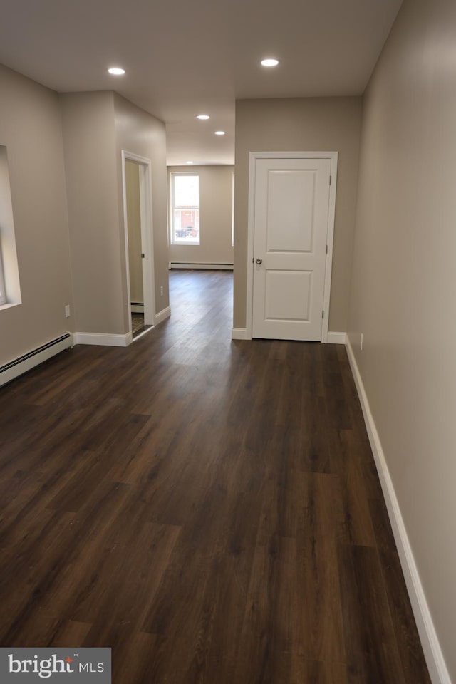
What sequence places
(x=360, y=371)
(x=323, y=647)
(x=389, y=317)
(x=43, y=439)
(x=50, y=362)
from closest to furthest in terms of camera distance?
(x=323, y=647), (x=389, y=317), (x=43, y=439), (x=360, y=371), (x=50, y=362)

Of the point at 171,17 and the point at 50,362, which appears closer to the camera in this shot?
the point at 171,17

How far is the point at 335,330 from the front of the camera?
554 centimetres

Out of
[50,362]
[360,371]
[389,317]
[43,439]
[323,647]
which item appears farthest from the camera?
[50,362]

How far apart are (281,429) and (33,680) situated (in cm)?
210

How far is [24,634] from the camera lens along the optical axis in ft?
5.64

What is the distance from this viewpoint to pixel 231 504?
2514mm

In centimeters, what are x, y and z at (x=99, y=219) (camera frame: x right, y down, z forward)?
(-135, -129, 508)

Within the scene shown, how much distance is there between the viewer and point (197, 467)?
2.88 m

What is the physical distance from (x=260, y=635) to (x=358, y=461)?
1.43 meters

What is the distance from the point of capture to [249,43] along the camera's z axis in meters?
3.43

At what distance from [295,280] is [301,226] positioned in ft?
1.93

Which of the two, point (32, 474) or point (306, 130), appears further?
point (306, 130)

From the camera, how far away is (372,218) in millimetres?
3703

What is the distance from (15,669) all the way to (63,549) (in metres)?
0.57

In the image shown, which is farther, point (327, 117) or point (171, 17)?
point (327, 117)

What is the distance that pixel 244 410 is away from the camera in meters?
3.70

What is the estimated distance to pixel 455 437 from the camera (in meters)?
1.46

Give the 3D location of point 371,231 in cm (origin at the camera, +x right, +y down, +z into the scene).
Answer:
(110, -85, 374)

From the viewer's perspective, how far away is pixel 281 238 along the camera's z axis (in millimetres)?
5367

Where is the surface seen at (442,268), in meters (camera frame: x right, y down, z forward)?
(0.75, -0.26, 1.71)

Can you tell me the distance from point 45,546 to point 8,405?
1864mm

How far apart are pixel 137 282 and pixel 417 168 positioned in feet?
17.8
